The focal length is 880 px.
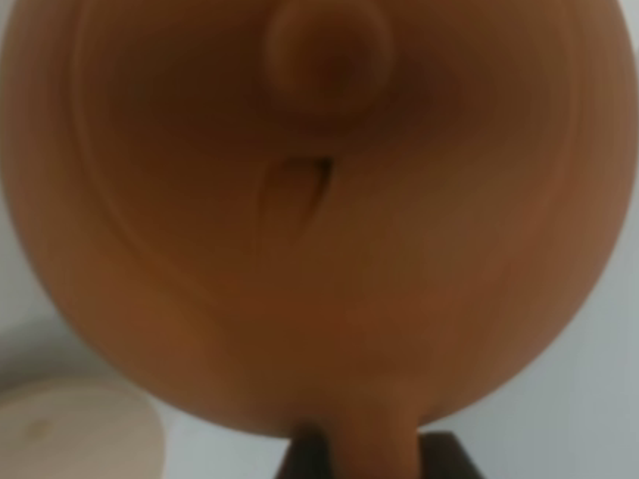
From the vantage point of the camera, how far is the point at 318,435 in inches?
4.36

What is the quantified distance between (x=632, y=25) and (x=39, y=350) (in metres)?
0.341

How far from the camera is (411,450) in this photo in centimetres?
10.3

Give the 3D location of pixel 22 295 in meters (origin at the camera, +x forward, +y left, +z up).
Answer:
(0.216, 0.071, -0.013)

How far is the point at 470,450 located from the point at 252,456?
0.468 feet

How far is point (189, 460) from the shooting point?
0.313 metres

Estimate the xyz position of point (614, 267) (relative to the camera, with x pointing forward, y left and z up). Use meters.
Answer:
(0.441, -0.147, -0.014)

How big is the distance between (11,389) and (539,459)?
0.284m

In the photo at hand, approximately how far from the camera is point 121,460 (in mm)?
256

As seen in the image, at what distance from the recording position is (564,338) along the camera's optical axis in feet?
1.449

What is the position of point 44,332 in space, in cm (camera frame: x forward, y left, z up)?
(22.7, 7.0, -2.4)

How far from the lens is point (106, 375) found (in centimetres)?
24.6

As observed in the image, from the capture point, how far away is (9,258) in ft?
0.679

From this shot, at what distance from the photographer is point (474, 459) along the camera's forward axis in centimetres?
44.3

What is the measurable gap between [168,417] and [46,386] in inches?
2.67

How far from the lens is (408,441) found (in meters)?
0.104
